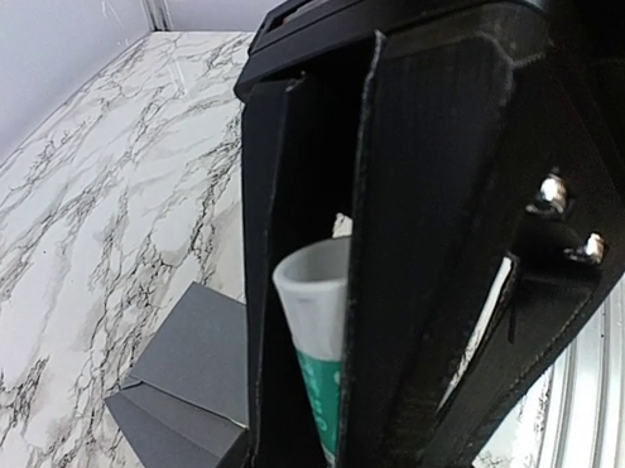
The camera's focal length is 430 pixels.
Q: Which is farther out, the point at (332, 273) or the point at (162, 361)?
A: point at (162, 361)
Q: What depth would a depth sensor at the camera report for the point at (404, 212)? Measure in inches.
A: 1.9
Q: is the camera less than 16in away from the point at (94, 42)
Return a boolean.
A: False
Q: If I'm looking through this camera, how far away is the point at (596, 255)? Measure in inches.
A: 2.4
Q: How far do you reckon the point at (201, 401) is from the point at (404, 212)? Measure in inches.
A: 10.7
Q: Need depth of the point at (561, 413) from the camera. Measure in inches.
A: 9.4
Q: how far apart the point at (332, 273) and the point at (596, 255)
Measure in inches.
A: 1.8
